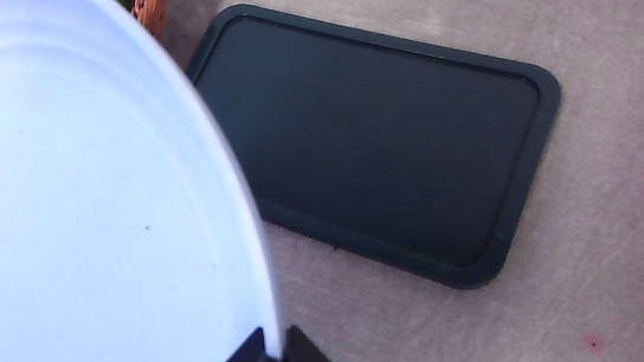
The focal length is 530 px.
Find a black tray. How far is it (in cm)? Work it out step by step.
Location: (390, 148)
Endpoints: (188, 71), (528, 187)
Span in pixels = √((528 - 188)² + (187 - 71)²) = 359 px
Real span ≈ 26.7 cm
Distance from the camera = focal length × real span / span in pixels = 530 × 26.7 / 359 = 39.4 cm
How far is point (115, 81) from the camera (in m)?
0.143
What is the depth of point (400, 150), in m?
0.370
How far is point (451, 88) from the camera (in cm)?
37.8
